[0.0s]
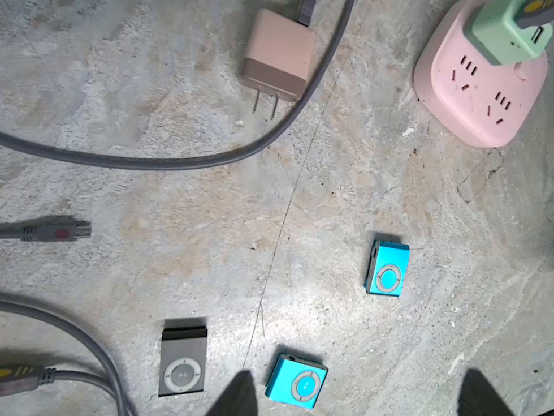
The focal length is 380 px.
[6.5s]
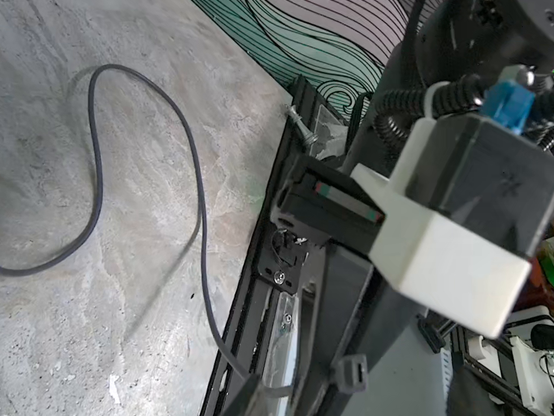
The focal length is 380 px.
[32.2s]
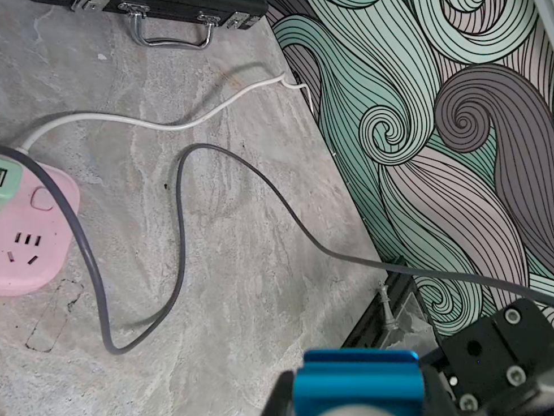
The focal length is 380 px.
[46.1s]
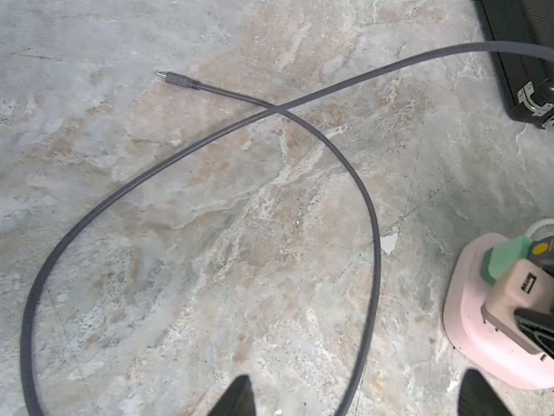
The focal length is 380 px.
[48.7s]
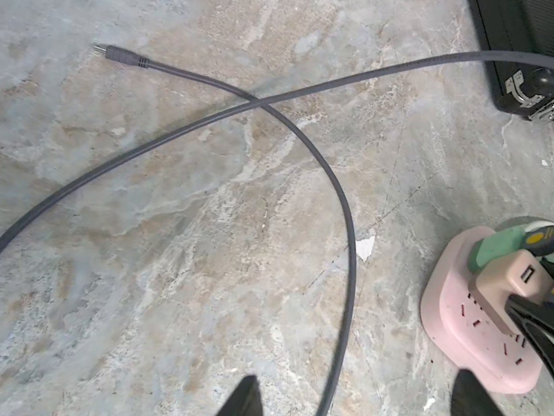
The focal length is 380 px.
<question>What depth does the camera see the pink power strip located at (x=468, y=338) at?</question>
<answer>around 25.7 cm</answer>
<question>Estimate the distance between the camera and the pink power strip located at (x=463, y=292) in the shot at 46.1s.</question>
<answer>around 28.3 cm</answer>
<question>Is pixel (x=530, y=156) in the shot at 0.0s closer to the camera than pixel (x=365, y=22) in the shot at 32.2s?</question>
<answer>yes</answer>
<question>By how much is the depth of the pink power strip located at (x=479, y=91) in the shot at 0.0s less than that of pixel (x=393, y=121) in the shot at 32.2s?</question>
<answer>39.9 cm</answer>
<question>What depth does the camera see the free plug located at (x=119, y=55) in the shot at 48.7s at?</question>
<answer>around 29.5 cm</answer>
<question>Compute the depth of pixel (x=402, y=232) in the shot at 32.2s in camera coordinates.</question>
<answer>around 73.6 cm</answer>
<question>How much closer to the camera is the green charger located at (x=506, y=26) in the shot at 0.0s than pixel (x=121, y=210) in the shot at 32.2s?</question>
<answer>21.7 cm</answer>
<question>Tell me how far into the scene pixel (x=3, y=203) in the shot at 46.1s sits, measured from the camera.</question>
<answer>around 29.7 cm</answer>
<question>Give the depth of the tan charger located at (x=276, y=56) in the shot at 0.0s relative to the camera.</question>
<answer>around 24.2 cm</answer>
